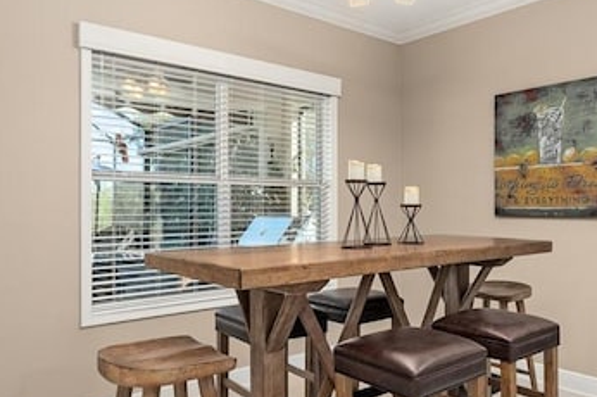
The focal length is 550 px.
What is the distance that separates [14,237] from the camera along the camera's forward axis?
305cm

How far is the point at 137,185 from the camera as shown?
11.4 feet

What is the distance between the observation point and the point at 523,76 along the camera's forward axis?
12.6 ft

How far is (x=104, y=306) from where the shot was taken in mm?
3320

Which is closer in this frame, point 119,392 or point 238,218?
point 119,392

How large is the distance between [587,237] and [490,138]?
3.39ft

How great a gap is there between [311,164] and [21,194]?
2.01 m

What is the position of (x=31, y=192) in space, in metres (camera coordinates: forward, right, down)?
(3.12, -1.38, -0.02)

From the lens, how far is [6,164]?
3.05m

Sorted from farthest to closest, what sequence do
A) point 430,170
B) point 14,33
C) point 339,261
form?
1. point 430,170
2. point 14,33
3. point 339,261

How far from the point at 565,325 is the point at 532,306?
27cm

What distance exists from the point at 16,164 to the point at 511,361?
2625mm

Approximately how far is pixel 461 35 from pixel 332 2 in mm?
1022

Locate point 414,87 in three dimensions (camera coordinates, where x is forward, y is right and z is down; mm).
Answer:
(4719, 998, -930)

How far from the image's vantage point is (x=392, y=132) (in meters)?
4.78

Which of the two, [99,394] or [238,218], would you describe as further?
[238,218]

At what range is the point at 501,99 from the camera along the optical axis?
3950 mm

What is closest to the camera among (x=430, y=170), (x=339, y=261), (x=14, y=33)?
(x=339, y=261)

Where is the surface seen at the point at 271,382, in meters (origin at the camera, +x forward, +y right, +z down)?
(1.97, -0.09, 0.67)

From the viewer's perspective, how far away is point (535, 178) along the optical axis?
145 inches

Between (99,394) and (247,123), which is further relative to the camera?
(247,123)

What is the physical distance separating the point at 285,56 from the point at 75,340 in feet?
7.75

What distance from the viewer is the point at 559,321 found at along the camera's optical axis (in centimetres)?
355
